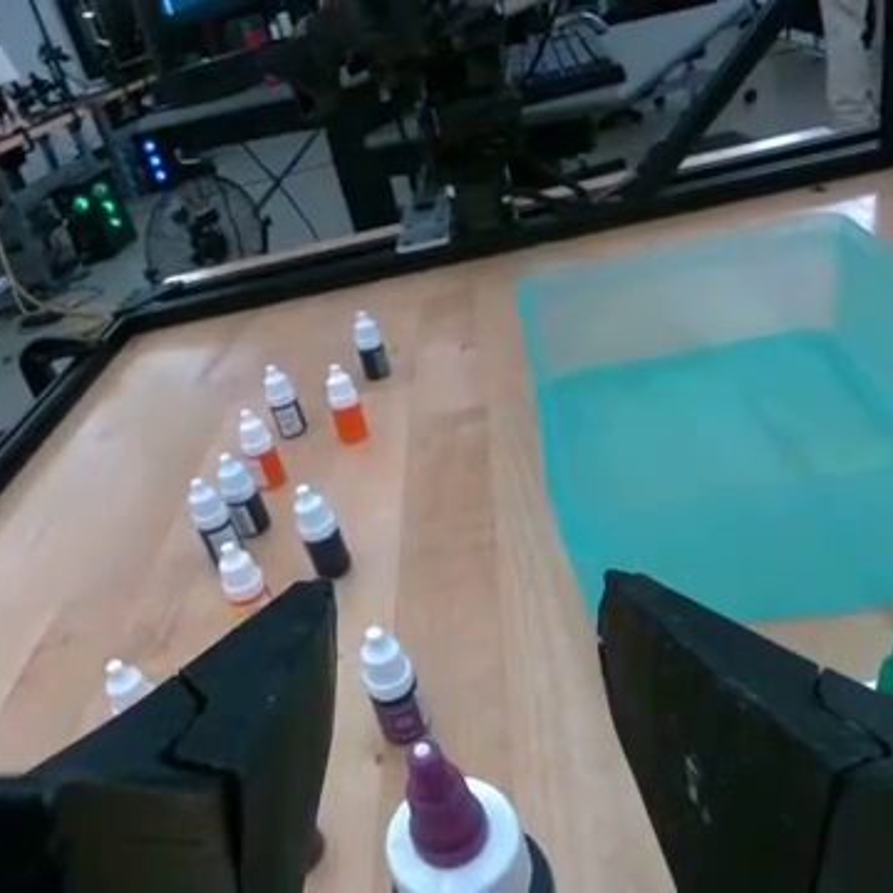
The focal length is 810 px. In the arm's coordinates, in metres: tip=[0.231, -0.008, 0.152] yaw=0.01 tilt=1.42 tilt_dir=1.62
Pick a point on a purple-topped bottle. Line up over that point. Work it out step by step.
Purple-topped bottle: pixel (442, 819)
Going straight down, the gripper lands: below the picture
Gap right in the picture ~ -0.013 m
Gap up in the picture ~ 0.008 m
Picture right, in the arm's axes = (cos(yaw), sin(yaw)) = (cos(0.01), sin(0.01)) = (1.000, 0.010)
Picture up, in the arm's axes = (-sin(yaw), cos(yaw)) = (-0.010, 1.000)
Move = gap right * picture right + gap up * picture up = -0.013 * (1.000, 0.010) + 0.008 * (-0.010, 1.000) = (-0.013, 0.008) m
New position = tip + move = (0.231, -0.008) + (-0.013, 0.008) = (0.218, 0.000) m
Length of the move = sqrt((-0.013)**2 + 0.008**2) = 0.015 m
Lined up before moving (within 0.02 m)? 0.015 < 0.02, so yes
